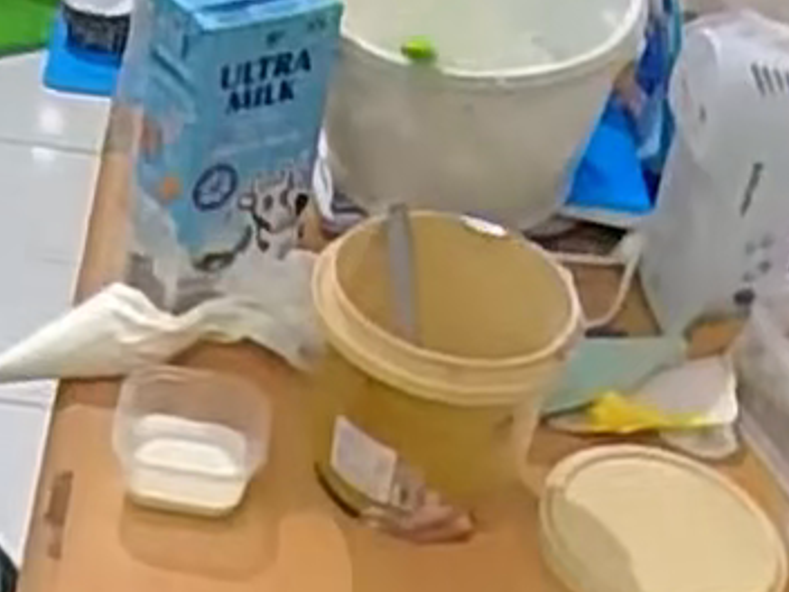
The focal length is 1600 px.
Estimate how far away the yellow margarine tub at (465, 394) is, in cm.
82.2
